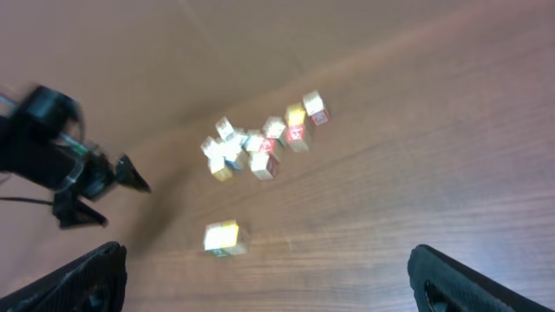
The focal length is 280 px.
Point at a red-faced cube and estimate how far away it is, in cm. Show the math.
Position in the image: (299, 137)
Edges: (299, 125), (299, 152)
Apparent size = 152 - 125 = 27 px
Actual size ≈ 4.5 cm
Depth = focal length * actual size / apparent size = 280 * 4.5 / 27 = 46.7 cm
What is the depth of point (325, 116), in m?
0.479
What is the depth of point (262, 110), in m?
0.620
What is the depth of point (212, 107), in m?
0.734
